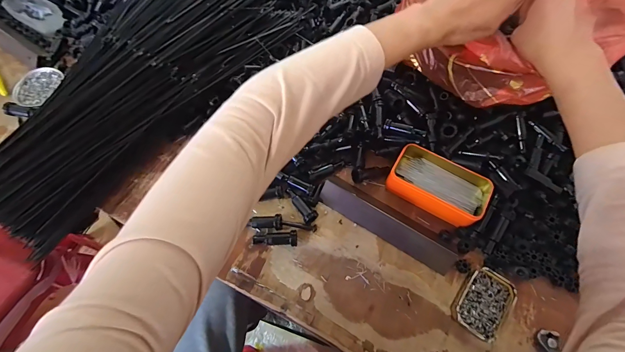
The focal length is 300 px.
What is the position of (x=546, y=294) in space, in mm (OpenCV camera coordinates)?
(335, 170, 429)

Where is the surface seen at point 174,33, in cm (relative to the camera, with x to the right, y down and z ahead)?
(-22.8, -23.5, 49.3)

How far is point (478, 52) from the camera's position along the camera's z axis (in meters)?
0.394

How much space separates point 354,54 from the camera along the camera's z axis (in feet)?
0.957

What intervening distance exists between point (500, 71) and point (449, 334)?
0.357 m

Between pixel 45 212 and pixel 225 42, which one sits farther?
pixel 225 42

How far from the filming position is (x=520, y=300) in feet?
1.392

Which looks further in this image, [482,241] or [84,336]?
[482,241]

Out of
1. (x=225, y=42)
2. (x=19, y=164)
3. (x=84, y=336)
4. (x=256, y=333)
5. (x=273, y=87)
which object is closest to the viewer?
(x=84, y=336)

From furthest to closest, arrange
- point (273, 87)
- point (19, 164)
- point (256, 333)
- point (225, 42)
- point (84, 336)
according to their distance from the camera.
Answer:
point (256, 333) → point (225, 42) → point (19, 164) → point (273, 87) → point (84, 336)

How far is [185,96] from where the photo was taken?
49.0 cm

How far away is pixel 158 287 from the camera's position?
0.609 ft

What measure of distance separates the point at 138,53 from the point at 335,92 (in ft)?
1.189

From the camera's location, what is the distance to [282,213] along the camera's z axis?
478mm

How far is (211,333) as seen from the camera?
48.1 centimetres

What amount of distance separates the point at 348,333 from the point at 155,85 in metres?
0.469

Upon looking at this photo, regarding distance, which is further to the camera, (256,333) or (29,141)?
(256,333)

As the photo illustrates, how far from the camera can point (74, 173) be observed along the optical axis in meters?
0.434

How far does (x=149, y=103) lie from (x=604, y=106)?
1.851 ft

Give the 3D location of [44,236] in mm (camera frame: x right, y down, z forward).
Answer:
(-371, 83, 413)

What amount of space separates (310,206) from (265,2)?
1.248ft

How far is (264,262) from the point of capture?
44.4 centimetres

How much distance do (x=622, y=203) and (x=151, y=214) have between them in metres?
0.367
